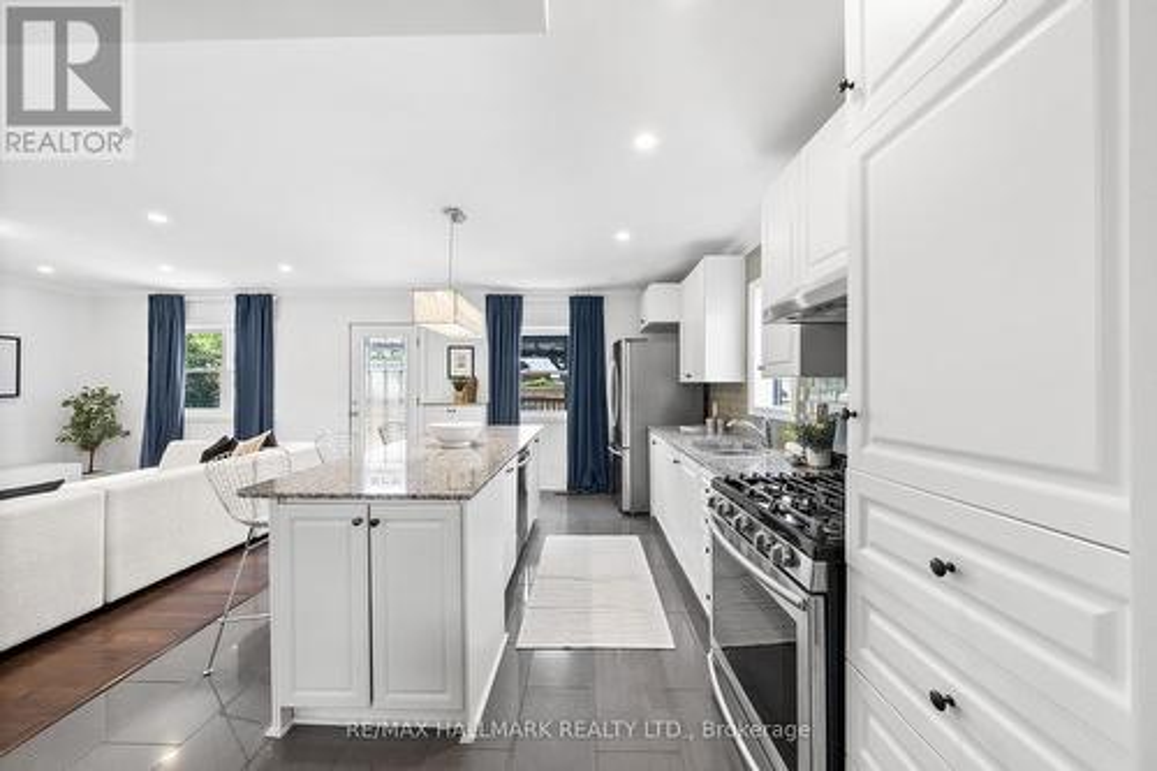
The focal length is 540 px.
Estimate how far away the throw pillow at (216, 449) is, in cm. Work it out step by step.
Edges: (201, 463), (234, 437)
Real size ~ 28.2 cm
Size in the image = sqrt((234 - 201)**2 + (463 - 437)**2) = 42 px
Depth = focal length * real size / size in the image = 540 * 28.2 / 42 = 362.6 cm
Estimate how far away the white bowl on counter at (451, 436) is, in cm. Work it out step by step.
Edges: (428, 431), (482, 431)
Real size ~ 34.3 cm
Size in the image = 482 - 428 = 54 px
Depth = focal length * real size / size in the image = 540 * 34.3 / 54 = 343.0 cm
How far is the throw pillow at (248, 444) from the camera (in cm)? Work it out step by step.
Edges: (231, 456), (270, 432)
Real size ~ 33.9 cm
Size in the image = sqrt((270 - 231)**2 + (456 - 432)**2) = 46 px
Depth = focal length * real size / size in the image = 540 * 33.9 / 46 = 398.0 cm
